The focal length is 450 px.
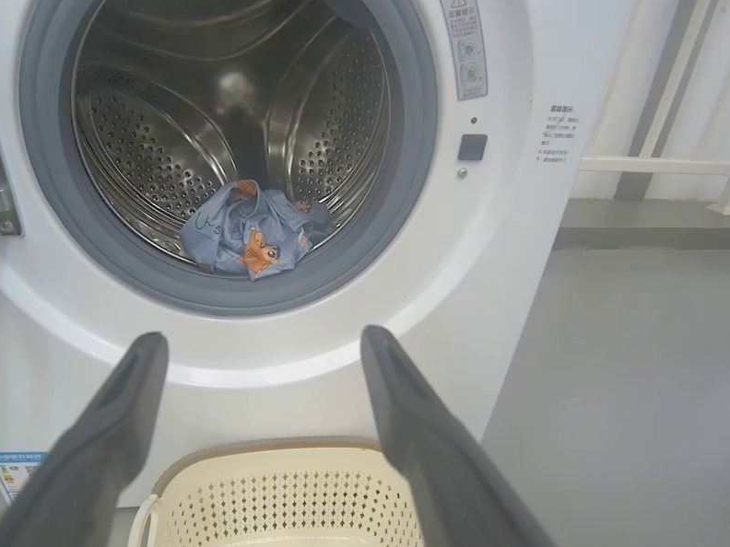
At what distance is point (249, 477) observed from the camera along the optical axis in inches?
19.70

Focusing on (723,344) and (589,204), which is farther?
(589,204)

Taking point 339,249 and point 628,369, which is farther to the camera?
point 628,369

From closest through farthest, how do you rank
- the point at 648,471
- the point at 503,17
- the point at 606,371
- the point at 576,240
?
the point at 503,17
the point at 648,471
the point at 606,371
the point at 576,240

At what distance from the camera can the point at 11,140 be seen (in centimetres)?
31.0

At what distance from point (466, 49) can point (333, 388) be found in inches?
13.43

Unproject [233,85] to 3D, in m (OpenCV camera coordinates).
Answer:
(-0.194, -0.284, 0.658)

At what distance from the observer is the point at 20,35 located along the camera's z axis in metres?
0.284

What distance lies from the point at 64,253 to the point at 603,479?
78.5cm

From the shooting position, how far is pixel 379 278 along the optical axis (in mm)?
458

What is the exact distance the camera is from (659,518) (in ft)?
2.177

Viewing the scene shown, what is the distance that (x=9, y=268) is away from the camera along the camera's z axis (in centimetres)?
35.1

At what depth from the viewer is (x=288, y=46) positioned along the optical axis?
2.115 feet

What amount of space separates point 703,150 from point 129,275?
183.0cm

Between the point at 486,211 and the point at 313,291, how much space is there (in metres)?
0.177

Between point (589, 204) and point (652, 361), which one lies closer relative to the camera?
point (652, 361)

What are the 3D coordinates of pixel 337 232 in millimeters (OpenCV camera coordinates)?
(-27, -41, 464)

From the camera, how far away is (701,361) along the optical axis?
1040mm

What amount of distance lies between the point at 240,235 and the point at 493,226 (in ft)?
0.835

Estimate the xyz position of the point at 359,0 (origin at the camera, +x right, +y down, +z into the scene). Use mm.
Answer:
(-4, -202, 340)

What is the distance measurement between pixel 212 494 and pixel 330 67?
0.611 meters

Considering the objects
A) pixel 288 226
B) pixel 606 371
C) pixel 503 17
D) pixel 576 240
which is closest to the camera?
pixel 503 17

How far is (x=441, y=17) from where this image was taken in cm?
36.0
